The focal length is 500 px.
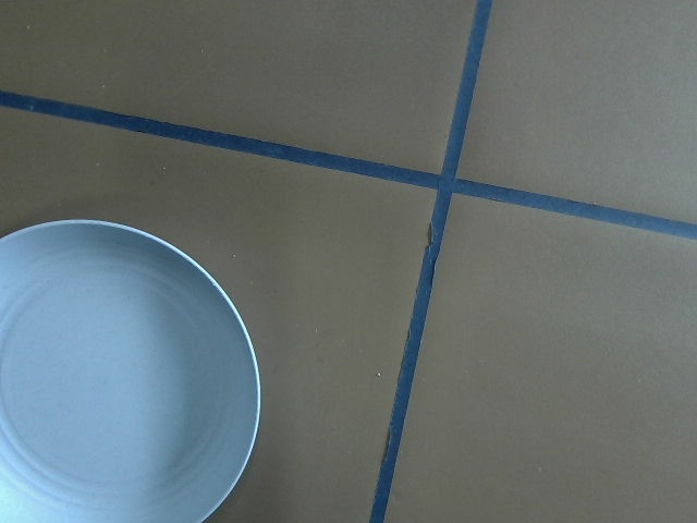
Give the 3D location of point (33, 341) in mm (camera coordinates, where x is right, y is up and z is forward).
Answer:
(-217, -56, 344)

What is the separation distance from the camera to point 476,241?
0.35 m

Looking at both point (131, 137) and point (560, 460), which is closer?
point (131, 137)

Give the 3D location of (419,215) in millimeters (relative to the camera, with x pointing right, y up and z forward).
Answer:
(49, 31, 349)

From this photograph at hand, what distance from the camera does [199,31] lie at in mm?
337

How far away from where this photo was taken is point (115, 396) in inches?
13.92

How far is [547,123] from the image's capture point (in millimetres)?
345

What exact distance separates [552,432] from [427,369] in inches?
4.04

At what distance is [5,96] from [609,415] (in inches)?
18.75

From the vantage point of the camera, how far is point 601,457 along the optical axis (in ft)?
1.20

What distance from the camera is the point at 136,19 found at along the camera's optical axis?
0.34 m

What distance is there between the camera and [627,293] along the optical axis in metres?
0.36

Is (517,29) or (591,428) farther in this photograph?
(591,428)

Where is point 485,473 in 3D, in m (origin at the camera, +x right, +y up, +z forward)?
(0.098, -0.155, 0.366)

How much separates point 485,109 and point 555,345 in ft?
0.57

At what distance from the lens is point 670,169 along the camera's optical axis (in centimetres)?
34.9

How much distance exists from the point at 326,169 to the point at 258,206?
53 millimetres

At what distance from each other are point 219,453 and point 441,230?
219mm

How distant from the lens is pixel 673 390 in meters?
0.36

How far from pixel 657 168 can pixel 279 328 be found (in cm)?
28.6
